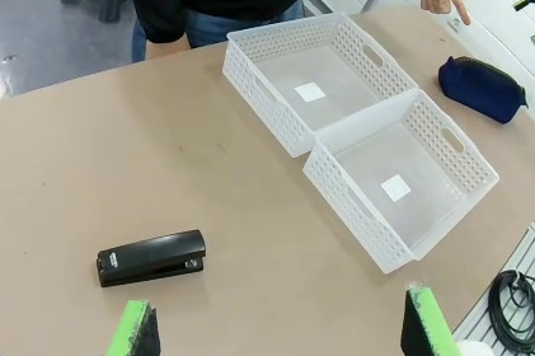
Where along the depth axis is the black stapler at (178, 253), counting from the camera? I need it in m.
0.472 m

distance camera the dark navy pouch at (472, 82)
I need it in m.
0.898 m

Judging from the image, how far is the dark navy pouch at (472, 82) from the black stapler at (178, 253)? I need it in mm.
743 mm

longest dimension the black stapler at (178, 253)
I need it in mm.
114 mm

